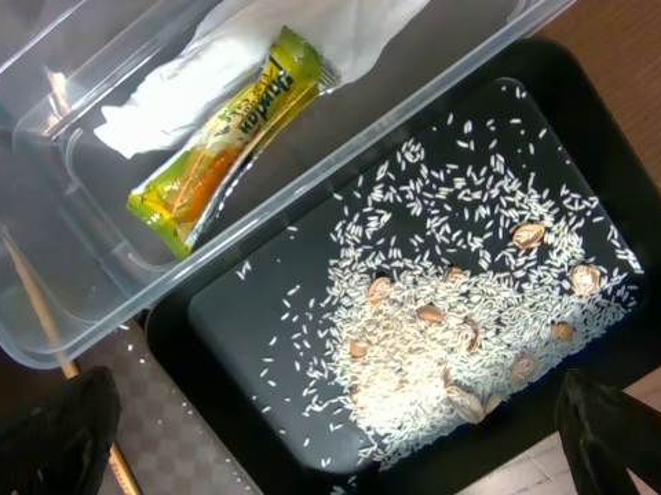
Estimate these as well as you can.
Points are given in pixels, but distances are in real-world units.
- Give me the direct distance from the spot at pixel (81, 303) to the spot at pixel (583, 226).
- That's roughly 28.2 cm.
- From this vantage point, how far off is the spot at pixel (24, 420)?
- It's roughly 7.6 cm from the lens.
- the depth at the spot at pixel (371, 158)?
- That's 26.1 cm.
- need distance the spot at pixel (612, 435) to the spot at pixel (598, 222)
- Around 23.0 cm.
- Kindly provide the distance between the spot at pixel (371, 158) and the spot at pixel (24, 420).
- Around 21.6 cm, point to point.
